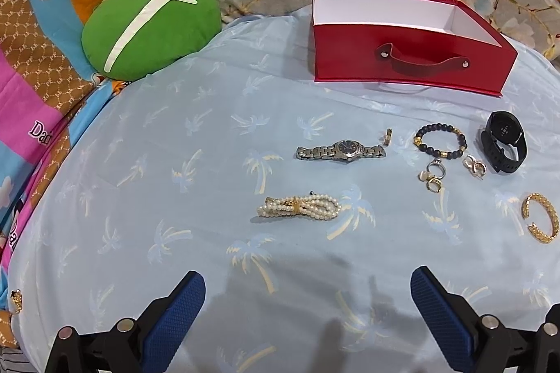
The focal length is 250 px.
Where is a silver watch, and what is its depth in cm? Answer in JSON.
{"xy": [347, 149], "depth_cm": 24.3}
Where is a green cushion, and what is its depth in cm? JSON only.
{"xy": [179, 27], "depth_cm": 44.3}
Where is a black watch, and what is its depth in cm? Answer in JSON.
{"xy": [502, 127], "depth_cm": 24.1}
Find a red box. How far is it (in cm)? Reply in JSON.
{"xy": [375, 35], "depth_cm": 27.3}
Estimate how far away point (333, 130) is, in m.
0.275
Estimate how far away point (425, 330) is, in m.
0.151
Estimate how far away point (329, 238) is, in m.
0.202
